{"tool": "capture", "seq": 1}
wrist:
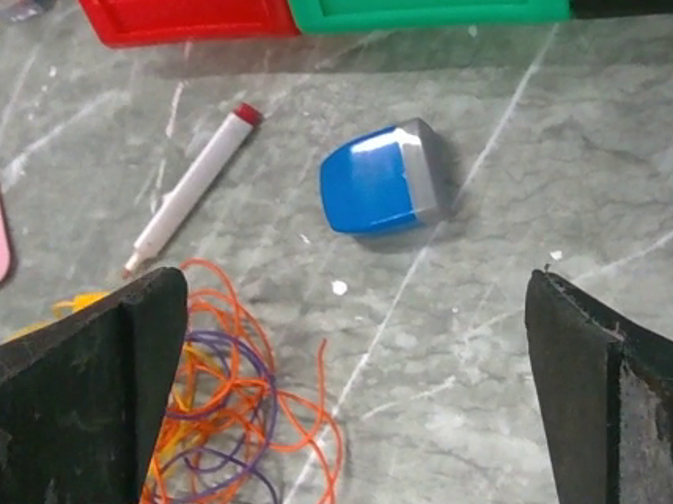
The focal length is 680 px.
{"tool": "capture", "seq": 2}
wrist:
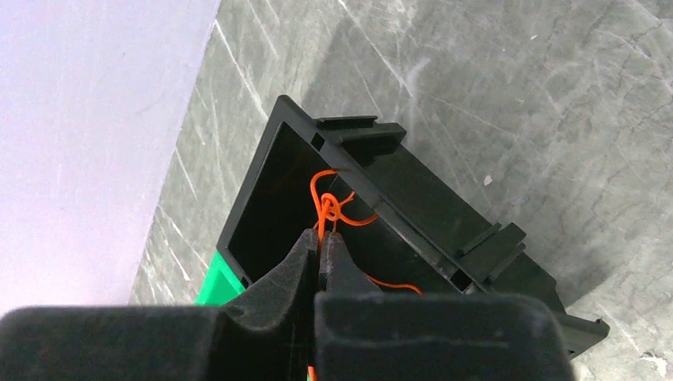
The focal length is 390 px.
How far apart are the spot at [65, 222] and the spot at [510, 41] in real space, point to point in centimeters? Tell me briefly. Approximately 45.6 cm.
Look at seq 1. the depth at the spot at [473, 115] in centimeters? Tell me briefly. About 29.6 cm from the camera.
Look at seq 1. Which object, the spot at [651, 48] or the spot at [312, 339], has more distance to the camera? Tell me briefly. Probably the spot at [312, 339].
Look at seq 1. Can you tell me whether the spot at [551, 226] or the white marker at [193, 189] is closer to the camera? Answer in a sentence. That would be the spot at [551, 226].
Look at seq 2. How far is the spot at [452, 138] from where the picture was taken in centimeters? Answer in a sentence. The spot at [452, 138] sits about 22.7 cm away.
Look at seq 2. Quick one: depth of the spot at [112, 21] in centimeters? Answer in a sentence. Its depth is about 30.2 cm.
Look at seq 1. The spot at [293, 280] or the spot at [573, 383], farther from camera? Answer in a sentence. My answer is the spot at [293, 280].
